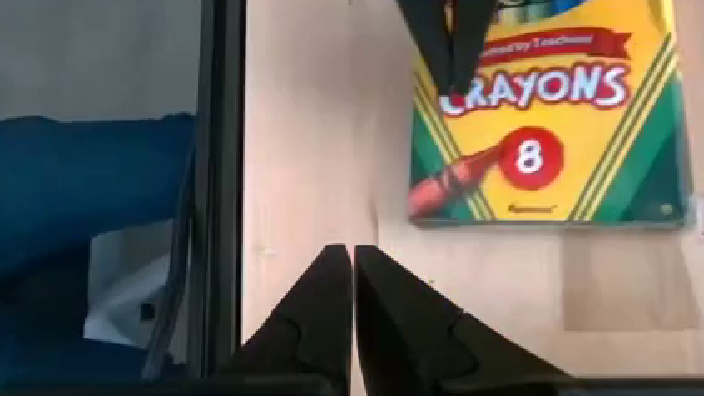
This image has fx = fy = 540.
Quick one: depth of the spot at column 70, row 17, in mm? ~1497 millimeters
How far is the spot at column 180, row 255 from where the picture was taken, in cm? ~19.4 centimeters
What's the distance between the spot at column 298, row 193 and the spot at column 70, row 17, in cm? ~162.8 centimeters
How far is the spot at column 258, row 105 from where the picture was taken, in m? ~0.202 meters
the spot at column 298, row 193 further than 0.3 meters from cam no
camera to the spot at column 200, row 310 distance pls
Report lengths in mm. ~188 millimeters
